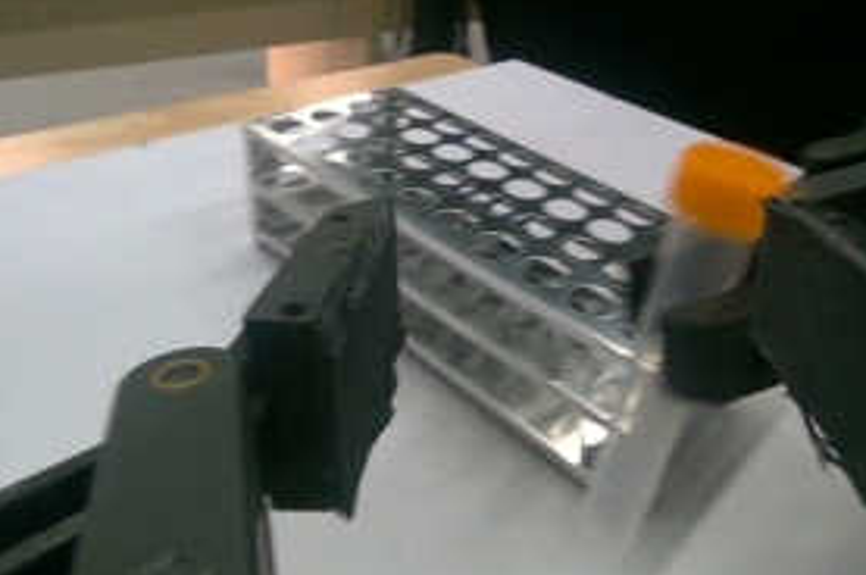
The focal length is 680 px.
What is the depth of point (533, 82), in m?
0.675
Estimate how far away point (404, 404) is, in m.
0.289
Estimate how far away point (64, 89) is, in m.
1.967
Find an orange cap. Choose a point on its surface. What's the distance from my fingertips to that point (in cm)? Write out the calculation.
Where the fingertips would meet: pixel (569, 249), depth ≈ 11.2 cm
Orange cap: pixel (726, 179), depth ≈ 12.1 cm
Ahead = object depth - fingertip depth = 12.1 - 11.2 = 0.9 cm
Right of the fingertips ≈ 2.9 cm
Down from the fingertips ≈ -1.2 cm
Total distance = √(ahead² + right² + down²) = √(0.9² + 2.9² + (-1.2)²) = 3.3 cm
